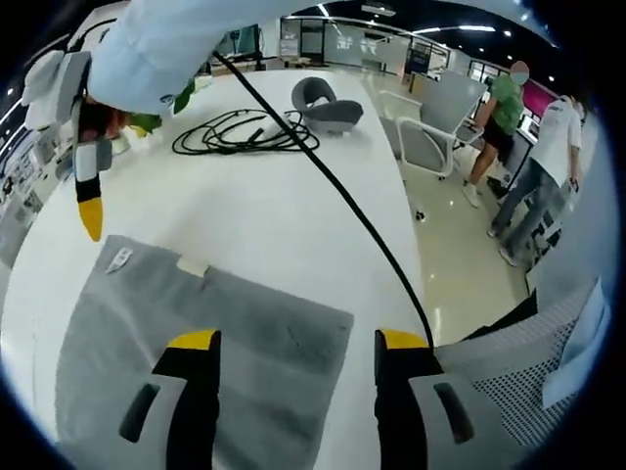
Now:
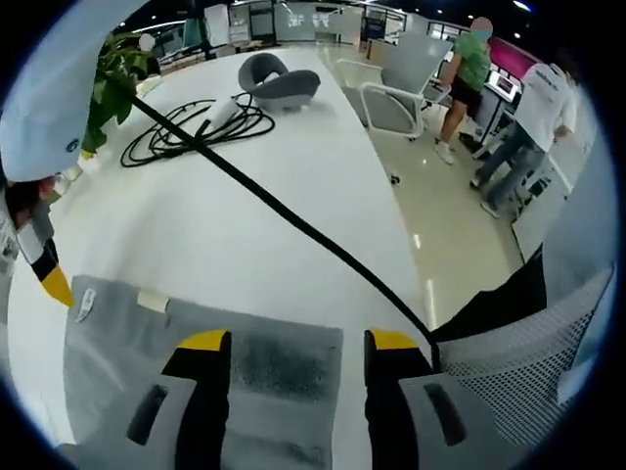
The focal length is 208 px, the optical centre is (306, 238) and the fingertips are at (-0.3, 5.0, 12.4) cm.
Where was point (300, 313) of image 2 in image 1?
[320, 296]
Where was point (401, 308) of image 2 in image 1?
[416, 305]
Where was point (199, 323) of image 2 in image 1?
[232, 291]
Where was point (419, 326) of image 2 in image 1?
[427, 330]
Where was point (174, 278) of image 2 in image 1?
[216, 252]
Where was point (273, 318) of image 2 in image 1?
[297, 296]
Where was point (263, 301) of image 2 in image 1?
[293, 283]
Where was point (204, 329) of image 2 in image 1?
[235, 297]
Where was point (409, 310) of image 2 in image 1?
[422, 310]
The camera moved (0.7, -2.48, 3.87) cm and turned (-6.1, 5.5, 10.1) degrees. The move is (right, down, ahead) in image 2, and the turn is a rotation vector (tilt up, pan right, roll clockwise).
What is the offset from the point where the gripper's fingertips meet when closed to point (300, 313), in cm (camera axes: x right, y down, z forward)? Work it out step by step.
Match in image 1: (320, 296)
Lens distortion: small
Corrected for the turn = (320, 296) rotated by (6.1, -5.5, -10.1) degrees = (308, 271)
Shift in y = 271 - 313 = -42 px
Pixels from centre = 271 - 238 = 33 px
Depth = (focal length · move down - pixels from centre · move ahead) / shift = (208 · (-2.48) - 33 · 3.87) / (-42) = (-515.84 - 127.71) / (-42) = -643.55 / (-42) = 15.3 cm
Right of the camera ≈ -0.5 cm
Down from the camera ≈ 5.8 cm
From the fingertips = (right, down, depth) - fingertips = (-0.5, 5.8, 15.3) - (-0.3, 5.0, 12.4) = (-0.2, 0.8, 2.9) cm
Between the fingers? no
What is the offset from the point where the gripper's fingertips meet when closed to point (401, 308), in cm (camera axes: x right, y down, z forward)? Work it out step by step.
Match in image 1: (416, 305)
Lens distortion: significant, but it mostly cancels in the depth
Corrected for the turn = (416, 305) rotated by (6.1, -5.5, -10.1) degrees = (397, 262)
Shift in y = 262 - 308 = -46 px
Pixels from centre = 262 - 238 = 24 px
Depth = (focal length · move down - pixels from centre · move ahead) / shift = (208 · (-2.48) - 24 · 3.87) / (-46) = (-515.84 - 92.88) / (-46) = -608.72 / (-46) = 13.2 cm
Right of the camera ≈ 6.8 cm
Down from the camera ≈ 5.0 cm
From the fingertips = (right, down, depth) - fingertips = (6.8, 5.0, 13.2) - (-0.3, 5.0, 12.4) = (7.1, 0.0, 0.8) cm
Between the fingers? no
